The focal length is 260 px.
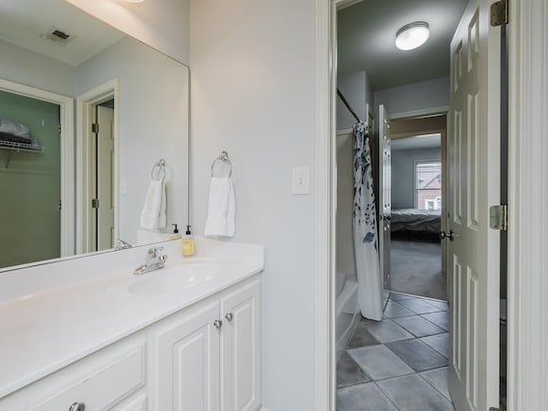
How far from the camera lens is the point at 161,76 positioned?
1.48 meters

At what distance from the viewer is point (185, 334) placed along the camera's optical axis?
2.96 ft

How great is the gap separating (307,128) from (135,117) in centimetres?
92

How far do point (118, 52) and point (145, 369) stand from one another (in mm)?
1402

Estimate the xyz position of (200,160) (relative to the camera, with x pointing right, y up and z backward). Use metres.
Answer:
(-0.46, 0.28, -1.56)

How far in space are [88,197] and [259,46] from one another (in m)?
1.14

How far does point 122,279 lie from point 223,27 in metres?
1.46

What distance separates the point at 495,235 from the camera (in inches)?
40.3

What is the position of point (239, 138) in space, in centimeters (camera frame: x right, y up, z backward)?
(-19, 37, -142)

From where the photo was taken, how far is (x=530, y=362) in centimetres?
87

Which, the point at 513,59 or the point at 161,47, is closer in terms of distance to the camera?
the point at 513,59

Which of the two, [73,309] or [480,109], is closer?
[73,309]

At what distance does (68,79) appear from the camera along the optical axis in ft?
3.55

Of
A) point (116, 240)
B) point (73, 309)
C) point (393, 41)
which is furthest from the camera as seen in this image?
point (393, 41)

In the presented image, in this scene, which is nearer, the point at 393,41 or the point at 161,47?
the point at 161,47

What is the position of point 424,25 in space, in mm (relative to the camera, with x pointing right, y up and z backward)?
(1226, 1475, -2136)

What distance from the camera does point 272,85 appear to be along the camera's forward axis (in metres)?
1.32

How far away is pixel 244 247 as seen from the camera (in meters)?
1.41

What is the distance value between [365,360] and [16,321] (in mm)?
2016

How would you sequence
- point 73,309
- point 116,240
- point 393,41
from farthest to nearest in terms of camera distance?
point 393,41 > point 116,240 > point 73,309

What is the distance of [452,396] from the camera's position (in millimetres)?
1508

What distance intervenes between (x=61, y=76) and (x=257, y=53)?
0.91 meters

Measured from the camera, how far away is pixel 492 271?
103cm
